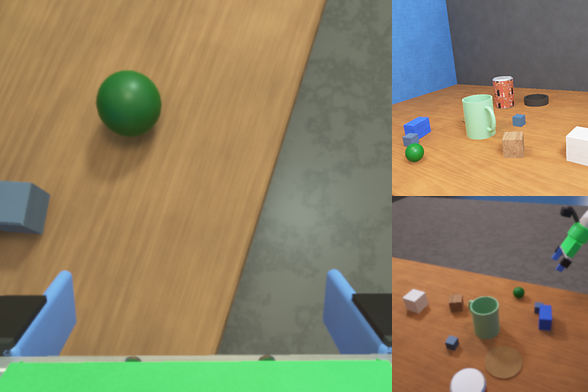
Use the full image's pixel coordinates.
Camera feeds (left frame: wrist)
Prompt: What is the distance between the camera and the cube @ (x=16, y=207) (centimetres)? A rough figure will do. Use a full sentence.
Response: Seen from the camera, the cube @ (x=16, y=207) lies at a depth of 27 centimetres.

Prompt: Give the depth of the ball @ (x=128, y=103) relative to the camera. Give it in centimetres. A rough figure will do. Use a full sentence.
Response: The camera sees the ball @ (x=128, y=103) at a depth of 26 centimetres.

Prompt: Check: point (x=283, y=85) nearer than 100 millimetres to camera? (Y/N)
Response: N

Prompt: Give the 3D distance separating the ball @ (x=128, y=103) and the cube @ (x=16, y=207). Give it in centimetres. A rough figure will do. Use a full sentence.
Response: Taking depth into account, the ball @ (x=128, y=103) and the cube @ (x=16, y=207) are 10 centimetres apart.

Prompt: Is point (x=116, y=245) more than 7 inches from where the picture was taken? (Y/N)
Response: Y

